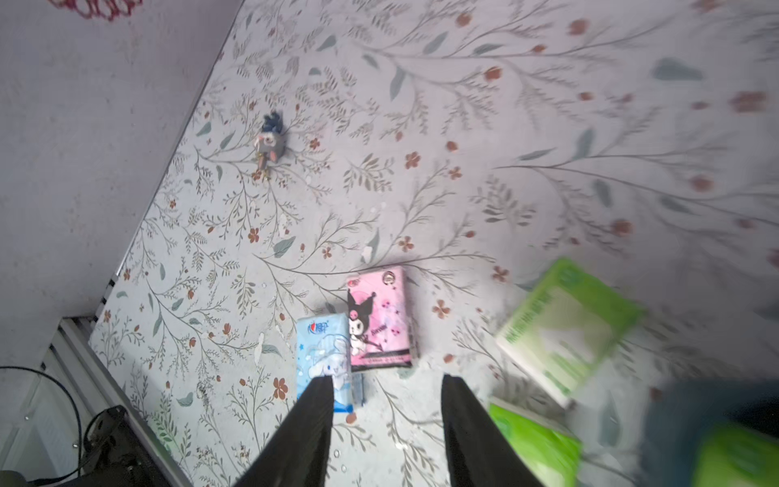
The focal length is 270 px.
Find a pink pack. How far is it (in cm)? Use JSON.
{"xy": [377, 298], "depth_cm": 22.3}
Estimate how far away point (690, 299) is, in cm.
17.4
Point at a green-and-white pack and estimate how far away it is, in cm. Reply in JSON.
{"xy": [558, 335], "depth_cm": 17.2}
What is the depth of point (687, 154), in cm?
19.1
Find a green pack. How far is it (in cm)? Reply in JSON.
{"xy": [545, 445], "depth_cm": 16.3}
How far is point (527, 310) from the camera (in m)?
0.18
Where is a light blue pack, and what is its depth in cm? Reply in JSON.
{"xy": [323, 332], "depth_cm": 23.7}
